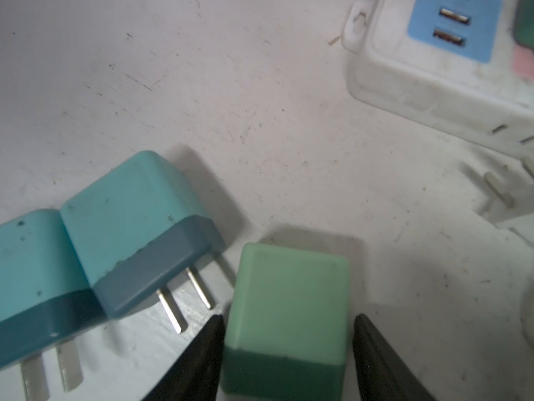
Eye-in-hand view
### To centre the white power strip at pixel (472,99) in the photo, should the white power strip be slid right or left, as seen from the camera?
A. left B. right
A

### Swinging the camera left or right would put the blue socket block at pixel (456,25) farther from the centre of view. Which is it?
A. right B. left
B

